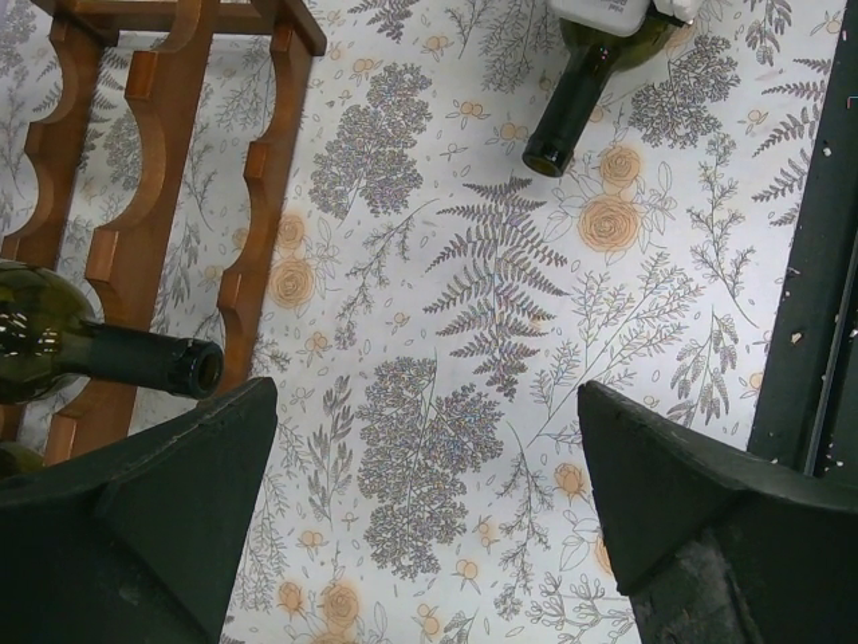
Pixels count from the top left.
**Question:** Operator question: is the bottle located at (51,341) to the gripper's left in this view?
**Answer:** Yes.

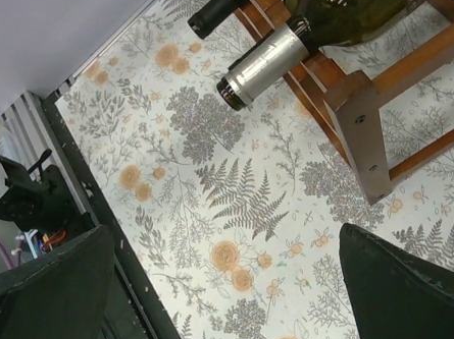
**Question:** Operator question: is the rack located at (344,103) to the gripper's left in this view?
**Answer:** No.

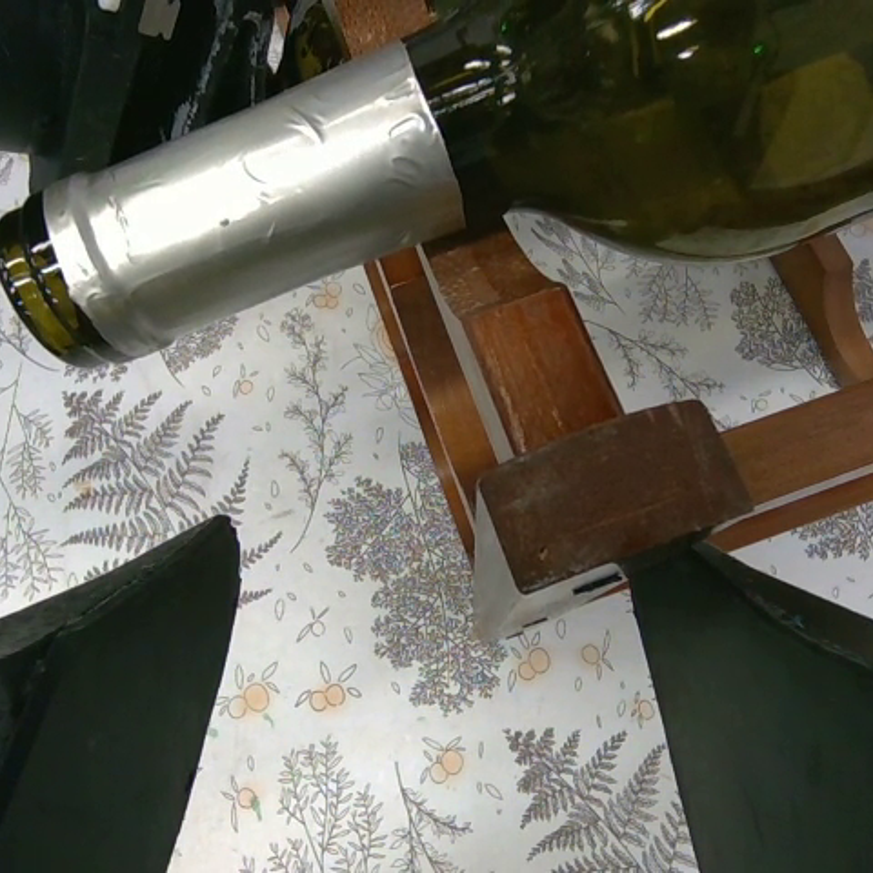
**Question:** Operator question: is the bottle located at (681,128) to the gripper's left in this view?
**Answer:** No.

